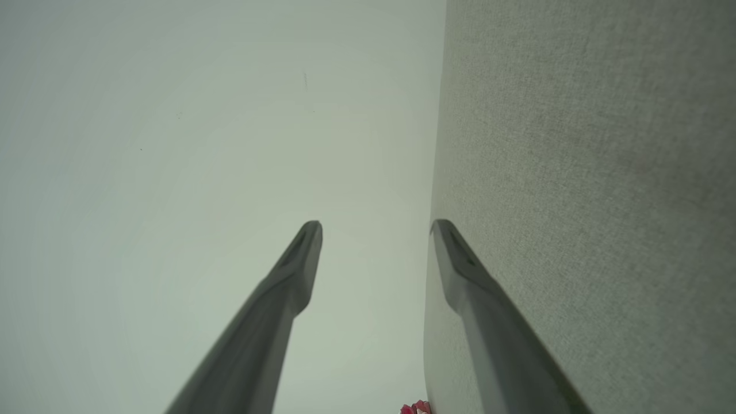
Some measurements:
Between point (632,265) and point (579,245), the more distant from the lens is point (579,245).
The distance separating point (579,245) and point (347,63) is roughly 467 millimeters.
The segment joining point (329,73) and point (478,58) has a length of 315 millimeters.
